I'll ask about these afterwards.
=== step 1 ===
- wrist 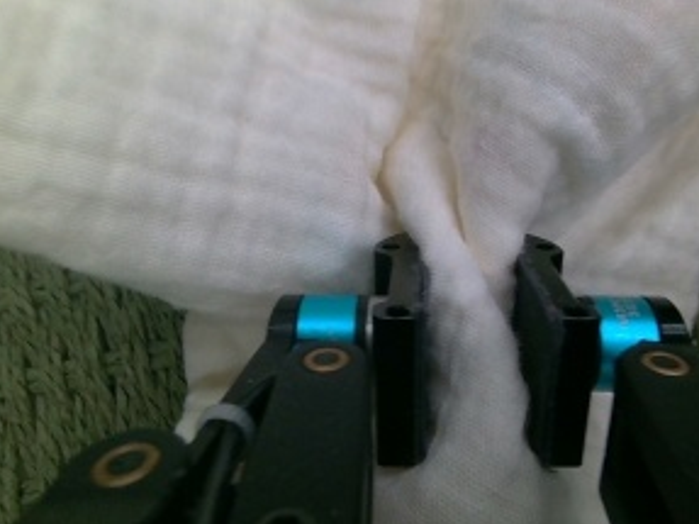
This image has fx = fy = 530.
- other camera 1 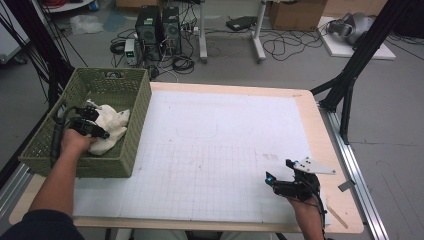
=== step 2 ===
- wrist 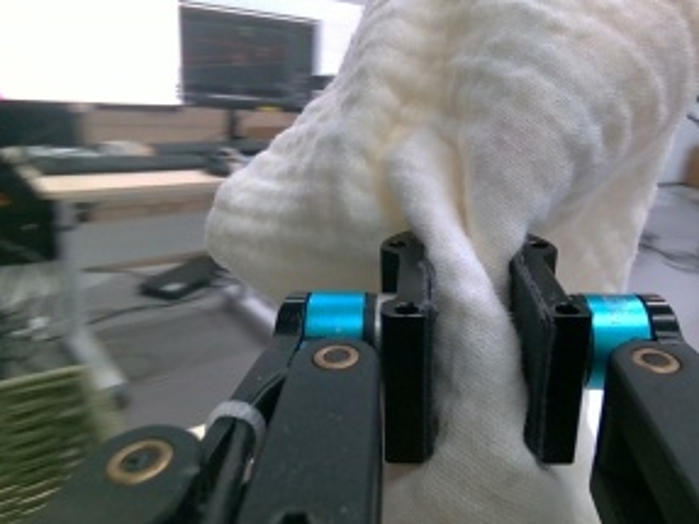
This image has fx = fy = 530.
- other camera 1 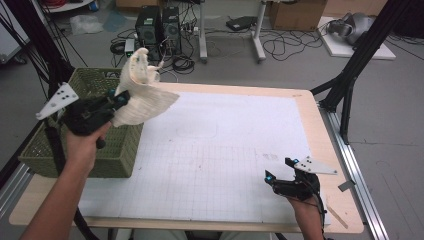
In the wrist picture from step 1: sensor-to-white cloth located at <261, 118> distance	4.4 inches
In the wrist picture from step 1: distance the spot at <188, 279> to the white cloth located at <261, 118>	1.4 inches
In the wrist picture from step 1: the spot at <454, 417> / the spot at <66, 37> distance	3.9 inches
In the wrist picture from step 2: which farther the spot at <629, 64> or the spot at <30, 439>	The spot at <30, 439>
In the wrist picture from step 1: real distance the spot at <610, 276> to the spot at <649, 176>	0.9 inches
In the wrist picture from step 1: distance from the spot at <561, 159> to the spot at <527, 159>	0.3 inches
